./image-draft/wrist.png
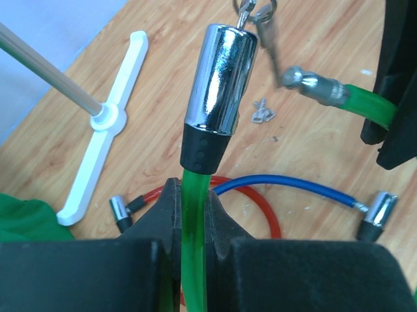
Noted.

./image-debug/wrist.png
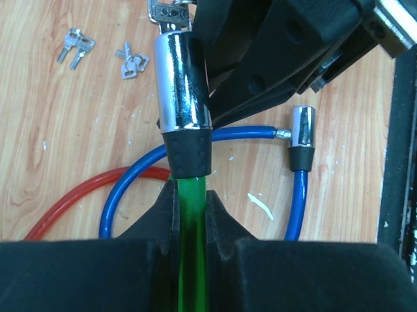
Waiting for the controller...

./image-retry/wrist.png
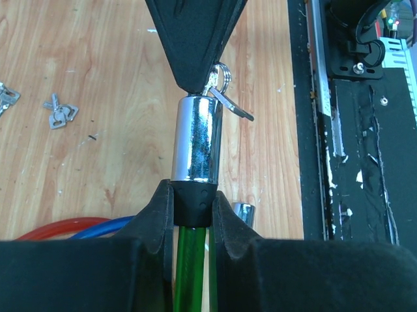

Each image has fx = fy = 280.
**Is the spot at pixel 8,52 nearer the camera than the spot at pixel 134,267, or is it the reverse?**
The spot at pixel 134,267 sits closer.

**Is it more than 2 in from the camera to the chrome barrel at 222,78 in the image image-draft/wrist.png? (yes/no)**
yes

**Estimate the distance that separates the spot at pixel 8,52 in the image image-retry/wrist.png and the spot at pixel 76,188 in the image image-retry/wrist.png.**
Just about 7.5 in.

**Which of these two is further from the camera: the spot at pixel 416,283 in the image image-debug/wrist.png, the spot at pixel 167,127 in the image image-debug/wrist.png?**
The spot at pixel 416,283 in the image image-debug/wrist.png lies farther out.

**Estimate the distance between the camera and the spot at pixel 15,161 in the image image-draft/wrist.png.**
20.9 in, roughly.

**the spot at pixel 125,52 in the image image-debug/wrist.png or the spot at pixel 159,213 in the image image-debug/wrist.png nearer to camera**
The spot at pixel 159,213 in the image image-debug/wrist.png is in front.

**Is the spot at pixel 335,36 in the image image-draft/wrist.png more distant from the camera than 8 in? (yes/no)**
yes

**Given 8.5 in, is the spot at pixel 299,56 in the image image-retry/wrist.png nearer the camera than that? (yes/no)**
no

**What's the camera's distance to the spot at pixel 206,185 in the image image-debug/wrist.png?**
Around 11.2 in.

